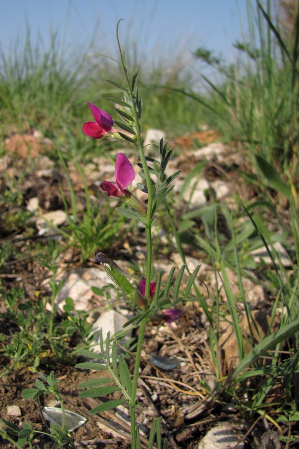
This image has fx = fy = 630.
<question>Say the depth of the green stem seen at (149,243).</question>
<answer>Depth: 22.5 cm.</answer>
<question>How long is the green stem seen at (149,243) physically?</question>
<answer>Somewhere around 14.7 cm.</answer>
